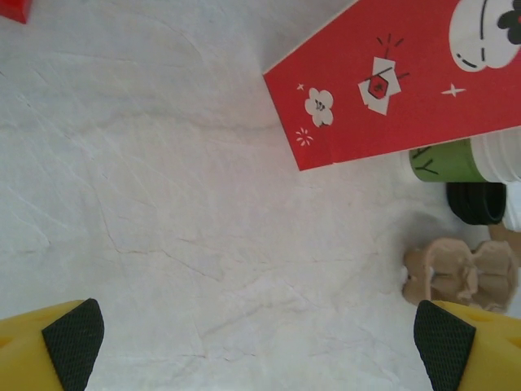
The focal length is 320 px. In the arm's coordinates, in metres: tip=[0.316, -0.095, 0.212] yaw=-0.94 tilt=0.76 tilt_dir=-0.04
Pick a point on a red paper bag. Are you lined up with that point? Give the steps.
Red paper bag: pixel (407, 72)
Where the gripper would land, going straight down: (136, 263)
Error right in the picture ≈ 0.136 m
Error up in the picture ≈ 0.126 m
Picture right, in the arm's axes = (cos(yaw), sin(yaw)) = (cos(-0.94), sin(-0.94)) = (0.590, -0.808)
Picture up, in the arm's axes = (-sin(yaw), cos(yaw)) = (0.808, 0.590)
Move = error right · picture right + error up · picture up = 0.136 · (0.590, -0.808) + 0.126 · (0.808, 0.590) = (0.182, -0.036) m
Target = tip + move = (0.316, -0.095) + (0.182, -0.036) = (0.498, -0.131) m
Length of the move = √(0.182² + (-0.036)²) = 0.186 m
Lined up (within 0.02 m)? 0.186 ≥ 0.02, so no
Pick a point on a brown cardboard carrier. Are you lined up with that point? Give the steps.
Brown cardboard carrier: pixel (459, 273)
Where the gripper would land, going straight down: (136, 263)
Error right in the picture ≈ 0.402 m
Error up in the picture ≈ -0.032 m
Picture right, in the arm's axes = (cos(yaw), sin(yaw)) = (cos(-0.94), sin(-0.94)) = (0.590, -0.808)
Picture up, in the arm's axes = (-sin(yaw), cos(yaw)) = (0.808, 0.590)
Move = error right · picture right + error up · picture up = 0.402 · (0.590, -0.808) + (-0.032) · (0.808, 0.590) = (0.211, -0.344) m
Target = tip + move = (0.316, -0.095) + (0.211, -0.344) = (0.527, -0.439) m
Length of the move = √(0.211² + (-0.344)²) = 0.404 m
Lined up (within 0.02 m)? 0.404 ≥ 0.02, so no
